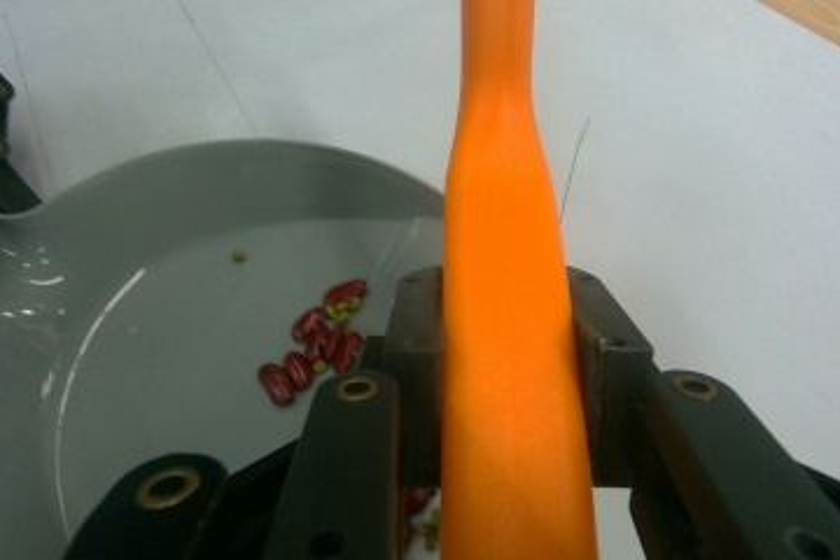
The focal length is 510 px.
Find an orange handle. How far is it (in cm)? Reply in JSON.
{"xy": [514, 470], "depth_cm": 7.3}
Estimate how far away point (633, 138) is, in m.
0.240
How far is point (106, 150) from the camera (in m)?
0.241
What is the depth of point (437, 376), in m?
0.079
